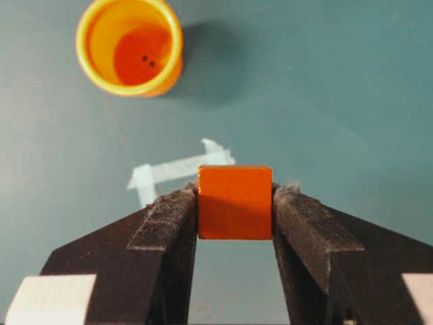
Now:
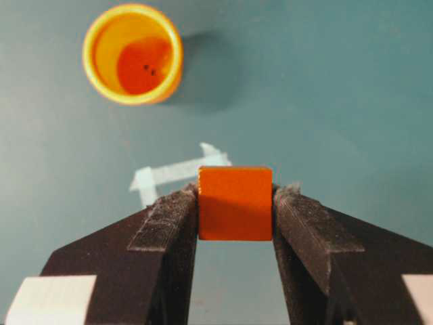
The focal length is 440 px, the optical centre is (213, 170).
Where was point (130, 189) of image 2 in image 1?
[128, 187]
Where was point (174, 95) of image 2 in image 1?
[174, 88]
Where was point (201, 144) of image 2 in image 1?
[203, 140]
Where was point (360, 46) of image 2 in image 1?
[372, 36]
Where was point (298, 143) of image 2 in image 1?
[305, 139]
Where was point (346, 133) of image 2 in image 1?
[357, 129]
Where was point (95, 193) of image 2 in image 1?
[91, 192]
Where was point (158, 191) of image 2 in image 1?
[157, 189]
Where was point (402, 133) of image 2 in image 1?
[416, 130]
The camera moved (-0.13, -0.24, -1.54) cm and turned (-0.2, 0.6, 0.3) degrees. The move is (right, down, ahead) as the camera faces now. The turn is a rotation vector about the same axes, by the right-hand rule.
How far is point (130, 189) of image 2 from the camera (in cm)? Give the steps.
Same point in image 1: (128, 187)
Lens distortion: small
With the camera's turn undone = (128, 187) rotated by (0.2, -0.6, -0.3) degrees = (123, 186)
Parallax in x = 123 - 130 = -7 px, too small to triangulate
Depth by eye: about 28.0 cm
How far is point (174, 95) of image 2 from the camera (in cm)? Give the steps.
Same point in image 1: (174, 88)
Lens distortion: small
With the camera's turn undone = (174, 88) rotated by (0.2, -0.6, -0.3) degrees = (169, 87)
Parallax in y = 87 - 95 = -8 px, too small to triangulate
Depth by eye: about 27.4 cm
